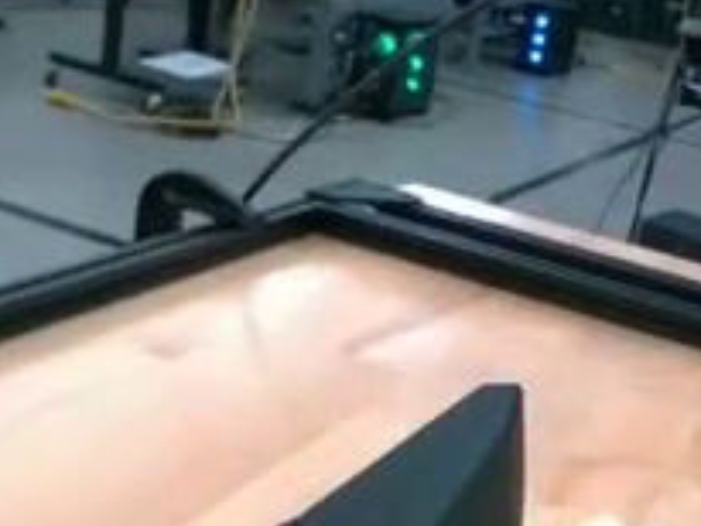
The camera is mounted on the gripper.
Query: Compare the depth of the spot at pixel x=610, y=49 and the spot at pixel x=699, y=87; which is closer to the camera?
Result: The spot at pixel x=699, y=87
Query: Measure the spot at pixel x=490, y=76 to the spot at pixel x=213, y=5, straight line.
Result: 5.3 ft
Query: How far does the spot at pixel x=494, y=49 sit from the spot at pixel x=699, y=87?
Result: 15.7 ft
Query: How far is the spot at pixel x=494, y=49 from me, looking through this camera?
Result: 19.7 ft
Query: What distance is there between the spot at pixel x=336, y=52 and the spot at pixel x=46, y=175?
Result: 5.9 ft
